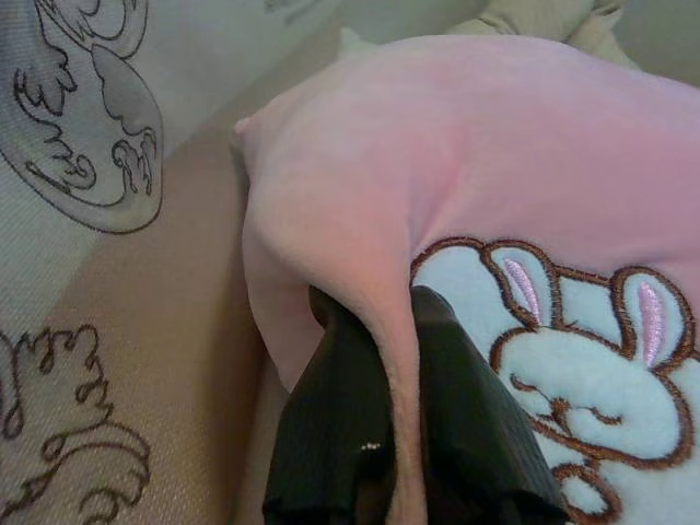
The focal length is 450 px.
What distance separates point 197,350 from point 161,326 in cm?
1.6

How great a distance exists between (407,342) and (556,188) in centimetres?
7.2

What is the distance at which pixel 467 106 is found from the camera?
0.129 metres

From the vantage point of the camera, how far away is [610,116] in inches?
4.82

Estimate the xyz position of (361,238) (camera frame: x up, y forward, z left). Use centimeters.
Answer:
(0.5, 8.1, -0.2)

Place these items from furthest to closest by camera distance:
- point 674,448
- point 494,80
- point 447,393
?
point 494,80 → point 674,448 → point 447,393

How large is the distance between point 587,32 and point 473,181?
3.477ft

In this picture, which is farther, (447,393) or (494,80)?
(494,80)

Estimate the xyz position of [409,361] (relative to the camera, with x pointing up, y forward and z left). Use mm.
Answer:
(-14, 65, -8)

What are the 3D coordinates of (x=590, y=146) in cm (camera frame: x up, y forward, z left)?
(3.2, 11.8, -6.3)

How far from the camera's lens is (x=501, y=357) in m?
0.098

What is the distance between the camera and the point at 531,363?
0.320 feet

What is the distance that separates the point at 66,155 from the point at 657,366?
0.574 ft

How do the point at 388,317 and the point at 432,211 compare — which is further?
the point at 432,211

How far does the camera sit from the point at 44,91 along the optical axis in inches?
5.37

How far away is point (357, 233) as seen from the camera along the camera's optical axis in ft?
0.268

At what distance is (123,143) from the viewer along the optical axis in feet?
0.585

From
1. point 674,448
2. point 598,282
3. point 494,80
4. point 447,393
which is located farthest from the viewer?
point 494,80

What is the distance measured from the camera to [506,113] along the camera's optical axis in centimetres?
12.5

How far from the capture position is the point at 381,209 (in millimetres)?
93

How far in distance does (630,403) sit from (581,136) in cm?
6.9

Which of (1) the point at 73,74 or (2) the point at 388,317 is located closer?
(2) the point at 388,317

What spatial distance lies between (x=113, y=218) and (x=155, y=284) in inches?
1.10
